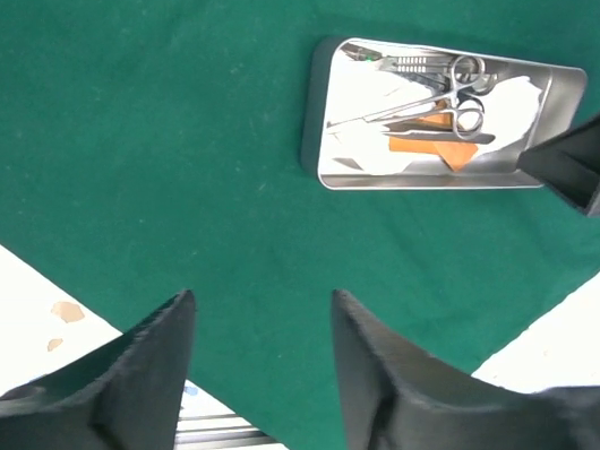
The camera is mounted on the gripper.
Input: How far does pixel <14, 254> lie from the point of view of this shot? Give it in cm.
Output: It's roughly 24.6 centimeters from the lens.
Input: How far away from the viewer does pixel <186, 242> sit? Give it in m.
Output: I'd say 0.282 meters.
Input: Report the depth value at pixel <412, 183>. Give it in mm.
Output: Roughly 320 millimeters.
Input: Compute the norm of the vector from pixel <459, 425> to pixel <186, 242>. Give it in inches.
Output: Around 10.0 inches, point to point.
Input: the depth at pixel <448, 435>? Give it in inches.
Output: Somewhere near 1.9 inches.
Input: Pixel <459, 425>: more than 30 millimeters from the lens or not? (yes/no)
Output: yes
